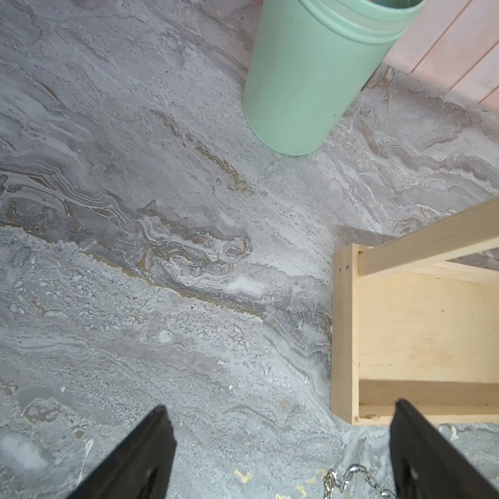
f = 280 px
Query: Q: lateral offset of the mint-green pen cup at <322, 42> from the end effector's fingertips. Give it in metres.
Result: 0.029 right
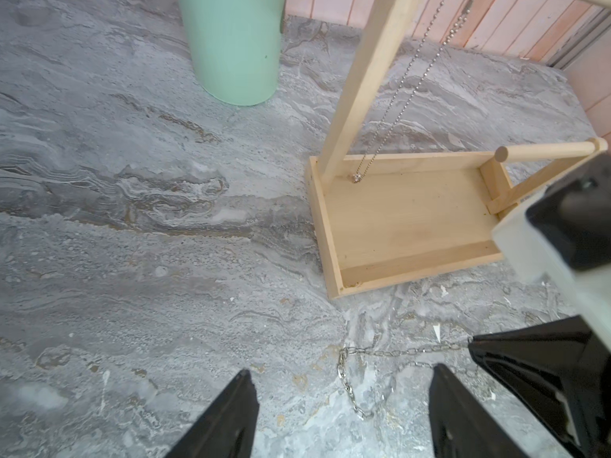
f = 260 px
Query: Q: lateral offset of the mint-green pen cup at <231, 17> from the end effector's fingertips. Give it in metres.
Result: 0.102 left
